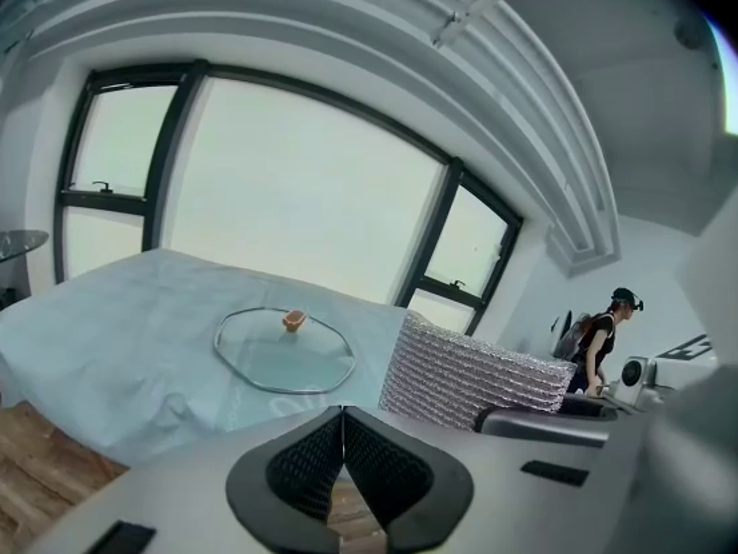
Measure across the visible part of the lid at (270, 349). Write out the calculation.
Physical span: about 29.3 cm
Edges: (215, 334), (352, 371)
Apparent span = sqrt((352 - 215)^2 + (371 - 334)^2) = 142 px
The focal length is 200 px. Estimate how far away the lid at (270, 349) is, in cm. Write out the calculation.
Depth = focal length * physical span / apparent span = 200 * 29.3 / 142 = 41.3 cm
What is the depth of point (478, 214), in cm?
135.7
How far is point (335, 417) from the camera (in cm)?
9.8
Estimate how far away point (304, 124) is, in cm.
93.1
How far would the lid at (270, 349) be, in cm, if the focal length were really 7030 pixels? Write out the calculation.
Depth = focal length * physical span / apparent span = 7030 * 29.3 / 142 = 1450.6 cm
